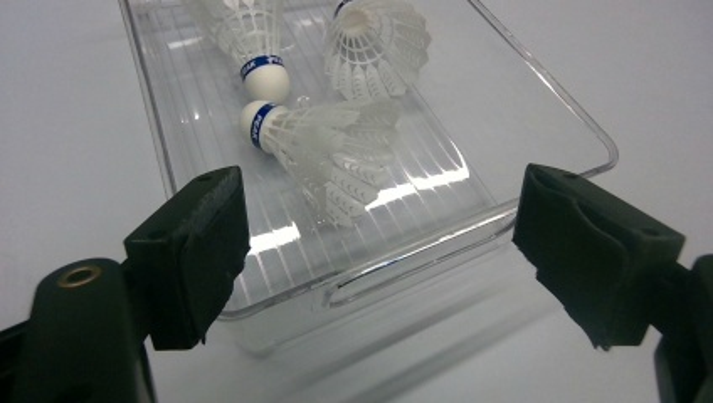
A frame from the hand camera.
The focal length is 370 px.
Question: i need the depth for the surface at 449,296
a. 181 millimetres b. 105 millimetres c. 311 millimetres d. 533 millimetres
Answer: a

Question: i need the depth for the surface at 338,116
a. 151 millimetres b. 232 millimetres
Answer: a

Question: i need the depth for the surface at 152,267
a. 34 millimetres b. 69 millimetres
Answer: b

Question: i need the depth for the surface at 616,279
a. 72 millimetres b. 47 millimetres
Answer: a

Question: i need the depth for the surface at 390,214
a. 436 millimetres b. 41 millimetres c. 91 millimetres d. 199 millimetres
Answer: d

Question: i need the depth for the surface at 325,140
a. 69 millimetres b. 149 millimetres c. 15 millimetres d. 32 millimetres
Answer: b

